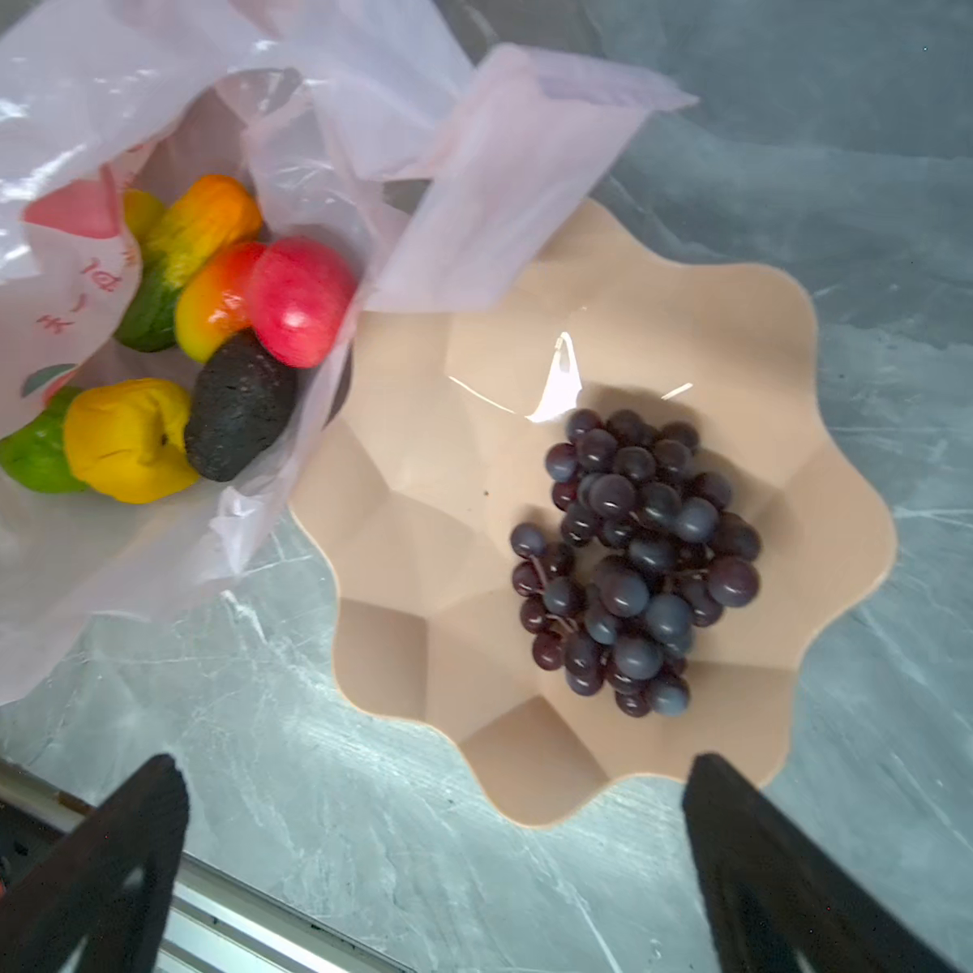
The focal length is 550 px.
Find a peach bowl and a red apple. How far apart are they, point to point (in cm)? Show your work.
Peach bowl: at (439, 472), depth ~ 30.4 cm
Red apple: at (301, 299), depth ~ 27.7 cm
Offset across the image ~ 10.8 cm
Depth offset = 30.4 - 27.7 = 2.7 cm
Straight-line distance = sqrt(offset across the image**2 + depth offset**2) = sqrt(10.8**2 + 2.7**2) = 11.1 cm
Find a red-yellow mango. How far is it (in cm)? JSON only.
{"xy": [213, 299], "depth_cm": 31.7}
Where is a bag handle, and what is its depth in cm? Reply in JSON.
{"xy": [525, 127], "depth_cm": 14.5}
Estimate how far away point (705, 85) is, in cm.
28.5
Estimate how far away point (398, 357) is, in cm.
28.0
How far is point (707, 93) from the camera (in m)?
0.28
